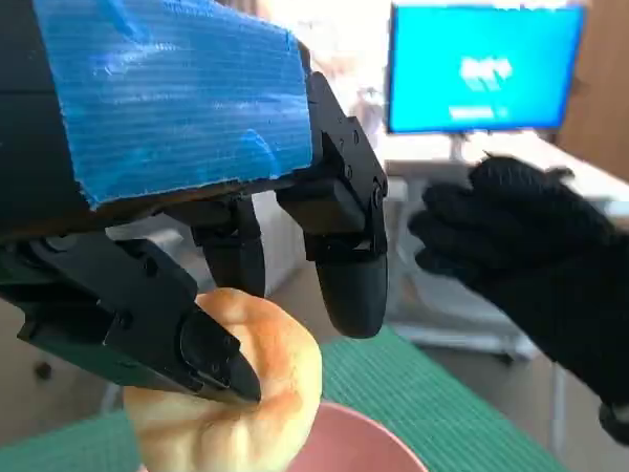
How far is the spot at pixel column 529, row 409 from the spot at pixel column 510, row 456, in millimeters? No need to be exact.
1151 millimetres
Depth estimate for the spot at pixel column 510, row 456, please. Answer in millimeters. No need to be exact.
376 millimetres
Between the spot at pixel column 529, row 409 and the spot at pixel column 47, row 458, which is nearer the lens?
the spot at pixel column 47, row 458
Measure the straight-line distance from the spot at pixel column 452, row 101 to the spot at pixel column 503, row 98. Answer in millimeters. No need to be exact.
164 millimetres
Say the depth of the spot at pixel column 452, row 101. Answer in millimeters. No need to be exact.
1192 millimetres
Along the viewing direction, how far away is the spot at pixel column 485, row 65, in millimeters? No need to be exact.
1163 millimetres
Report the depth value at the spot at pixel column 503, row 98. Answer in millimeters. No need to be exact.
1214 millimetres
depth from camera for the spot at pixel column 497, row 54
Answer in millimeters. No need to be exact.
1154 millimetres
